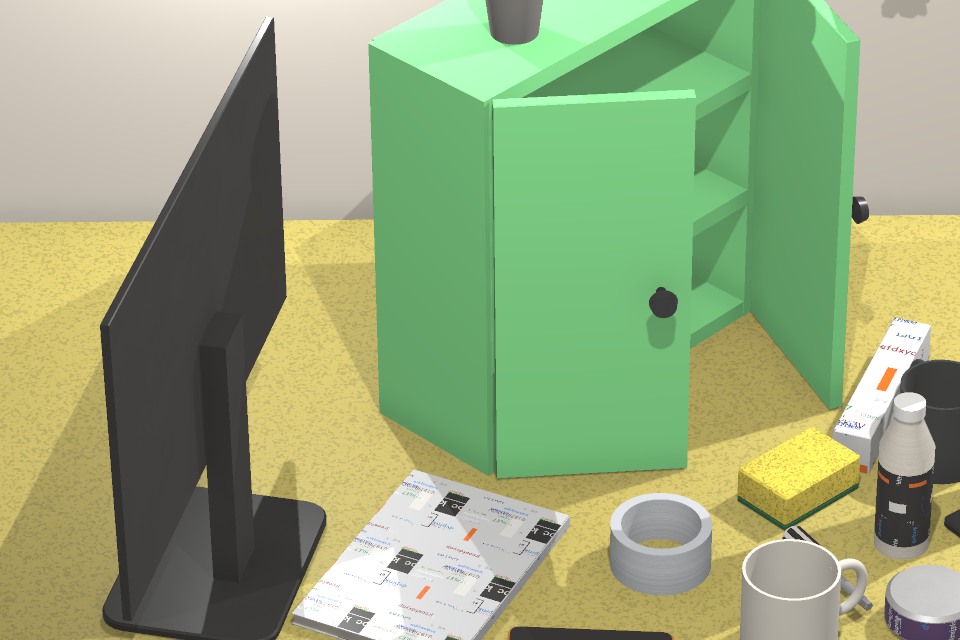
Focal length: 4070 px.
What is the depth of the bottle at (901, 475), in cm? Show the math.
Actual size ~ 5.1 cm
Endpoints: (877, 474), (932, 477)
Size in pixels = sqrt((932 - 877)**2 + (477 - 474)**2) = 55 px
Depth = focal length * actual size / size in pixels = 4070 * 5.1 / 55 = 377.4 cm
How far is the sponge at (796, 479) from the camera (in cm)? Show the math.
Actual size ~ 11.4 cm
Endpoints: (748, 507), (849, 449)
Size in pixels = sqrt((849 - 748)**2 + (507 - 449)**2) = 116 px
Depth = focal length * actual size / size in pixels = 4070 * 11.4 / 116 = 400.0 cm
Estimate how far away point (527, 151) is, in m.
3.751
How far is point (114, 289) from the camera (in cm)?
424.3
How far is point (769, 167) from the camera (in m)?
4.058
